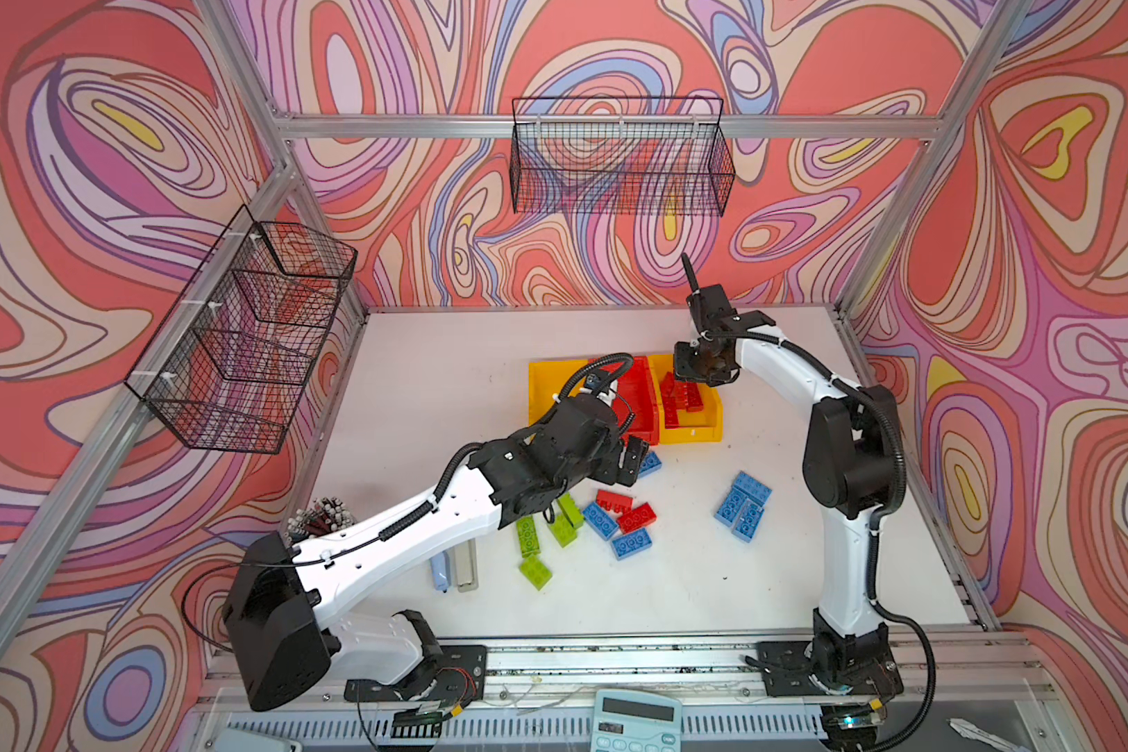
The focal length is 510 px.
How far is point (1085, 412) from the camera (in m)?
0.676
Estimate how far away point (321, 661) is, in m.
0.438
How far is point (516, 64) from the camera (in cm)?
87.6
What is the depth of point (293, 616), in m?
0.391
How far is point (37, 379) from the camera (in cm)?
52.6
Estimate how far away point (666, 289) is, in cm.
126.3
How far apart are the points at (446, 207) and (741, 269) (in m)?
0.688
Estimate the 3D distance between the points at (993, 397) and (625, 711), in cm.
74.9
